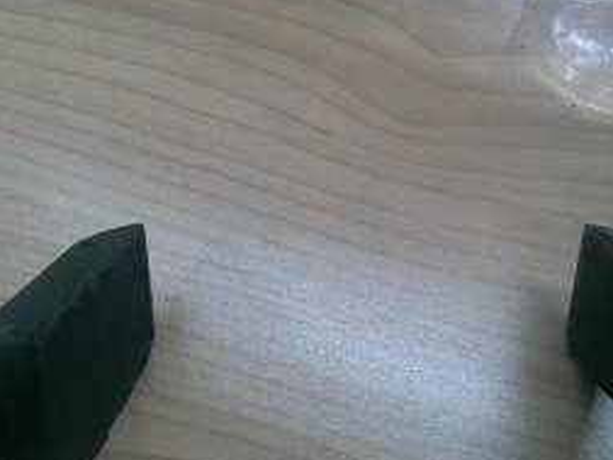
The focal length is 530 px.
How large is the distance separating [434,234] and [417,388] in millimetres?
33

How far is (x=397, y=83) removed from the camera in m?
0.133

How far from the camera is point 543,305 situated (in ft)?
0.347

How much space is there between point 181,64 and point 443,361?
0.318ft

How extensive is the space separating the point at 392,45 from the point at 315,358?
0.086 m

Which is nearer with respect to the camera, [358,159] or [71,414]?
[71,414]

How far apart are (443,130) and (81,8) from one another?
0.346 ft

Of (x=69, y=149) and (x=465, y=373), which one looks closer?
(x=465, y=373)

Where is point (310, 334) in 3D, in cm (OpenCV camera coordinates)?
(0.1, 2.0, 10.4)

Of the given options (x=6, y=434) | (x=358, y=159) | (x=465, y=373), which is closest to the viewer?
(x=6, y=434)

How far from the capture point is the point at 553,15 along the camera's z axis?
129 mm

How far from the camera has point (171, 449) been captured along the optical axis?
95mm

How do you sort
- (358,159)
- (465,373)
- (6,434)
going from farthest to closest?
(358,159), (465,373), (6,434)

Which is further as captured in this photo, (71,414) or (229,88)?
(229,88)

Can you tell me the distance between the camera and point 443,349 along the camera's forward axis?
0.102m

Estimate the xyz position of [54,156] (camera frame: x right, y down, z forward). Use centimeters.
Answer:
(-5.9, -1.7, 12.4)

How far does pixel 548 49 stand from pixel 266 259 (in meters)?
0.091

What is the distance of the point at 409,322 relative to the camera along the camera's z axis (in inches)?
4.12

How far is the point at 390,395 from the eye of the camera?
3.87 inches

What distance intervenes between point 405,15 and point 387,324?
0.289 feet

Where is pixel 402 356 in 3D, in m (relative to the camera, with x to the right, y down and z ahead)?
(0.019, 0.024, 0.102)

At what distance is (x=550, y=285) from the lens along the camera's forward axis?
10.8 centimetres

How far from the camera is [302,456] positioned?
3.70 inches
